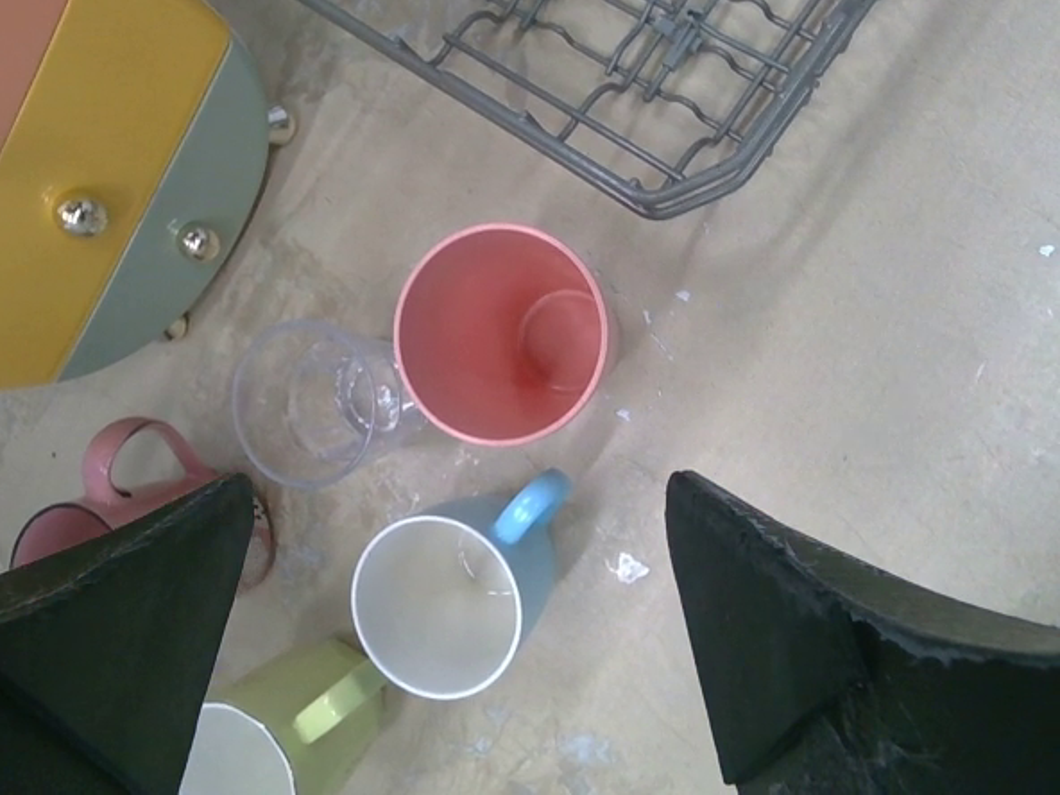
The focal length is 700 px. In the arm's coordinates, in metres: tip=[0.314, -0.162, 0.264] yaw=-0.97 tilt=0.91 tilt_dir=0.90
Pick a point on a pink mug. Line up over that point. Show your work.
Pink mug: pixel (59, 527)
Where the gripper would land: (638, 426)
Error right in the image ≈ -0.285 m
Error up in the image ≈ -0.053 m
Image right, in the arm's axes = (cos(yaw), sin(yaw)) = (cos(-0.97), sin(-0.97)) = (0.565, -0.825)
Image up, in the arm's axes = (-sin(yaw), cos(yaw)) = (0.825, 0.565)
Move = error right · image right + error up · image up = -0.285 · (0.565, -0.825) + (-0.053) · (0.825, 0.565) = (-0.205, 0.205) m
Goal = tip + move = (0.314, -0.162) + (-0.205, 0.205) = (0.109, 0.043) m
Distance to move = √((-0.205)² + 0.205²) = 0.290 m
Already lined up (within 0.02 m)? 0.290 ≥ 0.02, so no
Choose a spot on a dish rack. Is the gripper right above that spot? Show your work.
Dish rack: pixel (652, 61)
Where the gripper would land: (638, 426)
Error right in the image ≈ 0.011 m
Error up in the image ≈ 0.195 m
Image right, in the arm's axes = (cos(yaw), sin(yaw)) = (cos(-0.97), sin(-0.97)) = (0.565, -0.825)
Image up, in the arm's axes = (-sin(yaw), cos(yaw)) = (0.825, 0.565)
Move = error right · image right + error up · image up = 0.011 · (0.565, -0.825) + 0.195 · (0.825, 0.565) = (0.167, 0.101) m
Goal = tip + move = (0.314, -0.162) + (0.167, 0.101) = (0.481, -0.061) m
Distance to move = √(0.167² + 0.101²) = 0.195 m
Lined up (within 0.02 m)? 0.195 ≥ 0.02, so no
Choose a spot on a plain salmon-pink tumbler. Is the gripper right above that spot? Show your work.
Plain salmon-pink tumbler: pixel (505, 328)
Where the gripper would land: (638, 426)
Error right in the image ≈ -0.066 m
Error up in the image ≈ 0.052 m
Image right, in the arm's axes = (cos(yaw), sin(yaw)) = (cos(-0.97), sin(-0.97)) = (0.565, -0.825)
Image up, in the arm's axes = (-sin(yaw), cos(yaw)) = (0.825, 0.565)
Move = error right · image right + error up · image up = -0.066 · (0.565, -0.825) + 0.052 · (0.825, 0.565) = (0.006, 0.084) m
Goal = tip + move = (0.314, -0.162) + (0.006, 0.084) = (0.320, -0.078) m
Distance to move = √(0.006² + 0.084²) = 0.084 m
Lined up (within 0.02 m)? 0.084 ≥ 0.02, so no
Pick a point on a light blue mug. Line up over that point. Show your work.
Light blue mug: pixel (453, 584)
Where the gripper would land: (638, 426)
Error right in the image ≈ -0.109 m
Error up in the image ≈ -0.097 m
Image right, in the arm's axes = (cos(yaw), sin(yaw)) = (cos(-0.97), sin(-0.97)) = (0.565, -0.825)
Image up, in the arm's axes = (-sin(yaw), cos(yaw)) = (0.825, 0.565)
Move = error right · image right + error up · image up = -0.109 · (0.565, -0.825) + (-0.097) · (0.825, 0.565) = (-0.142, 0.035) m
Goal = tip + move = (0.314, -0.162) + (-0.142, 0.035) = (0.172, -0.127) m
Distance to move = √((-0.142)² + 0.035²) = 0.146 m
Already lined up (within 0.02 m)? 0.146 ≥ 0.02, so no
